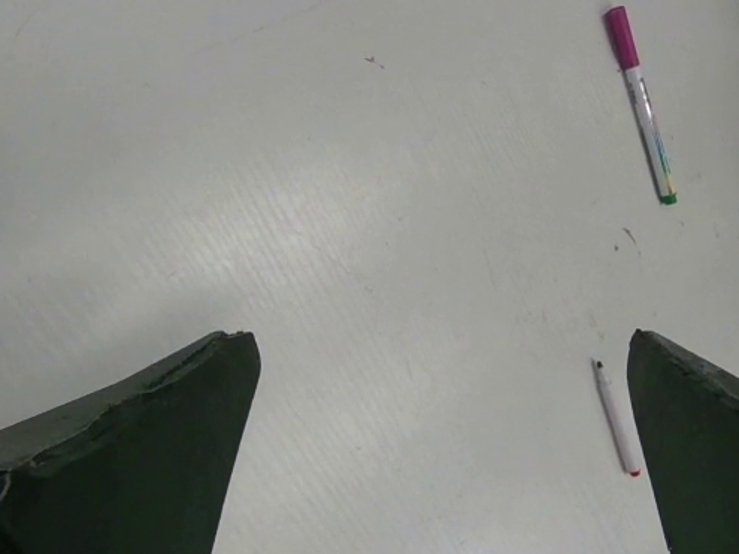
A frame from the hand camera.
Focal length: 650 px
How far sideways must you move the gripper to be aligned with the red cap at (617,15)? Right: 116 mm.
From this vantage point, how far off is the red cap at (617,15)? Approximately 429 mm.
